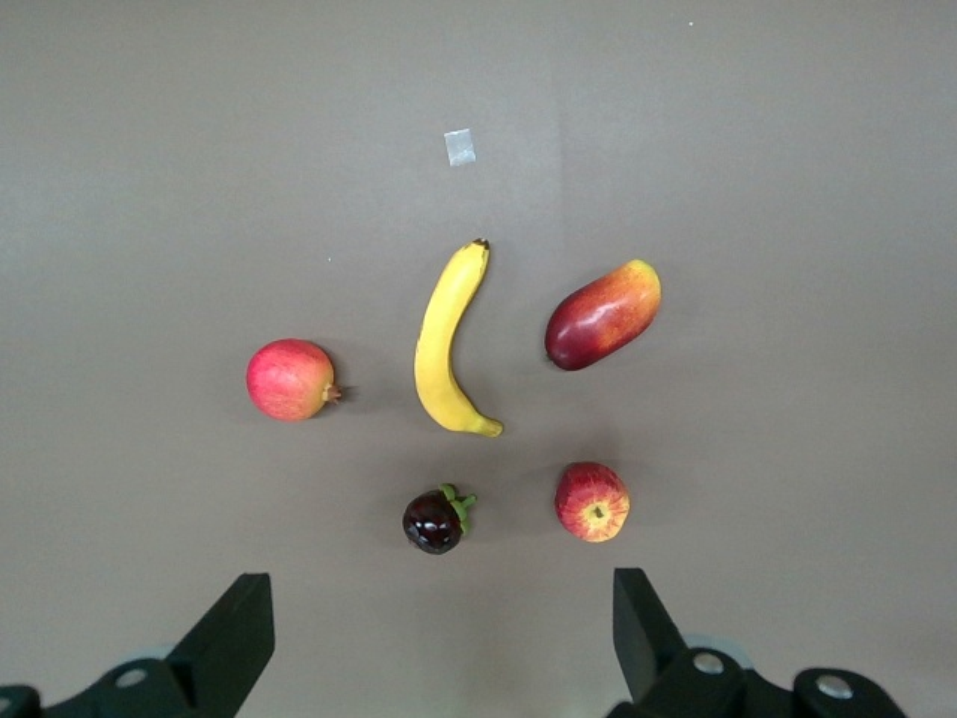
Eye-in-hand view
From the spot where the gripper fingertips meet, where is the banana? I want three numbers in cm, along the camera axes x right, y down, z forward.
(-2.7, -3.0, 38.2)
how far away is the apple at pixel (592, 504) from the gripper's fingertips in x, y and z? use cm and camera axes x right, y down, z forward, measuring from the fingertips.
(11.1, 6.5, 36.7)
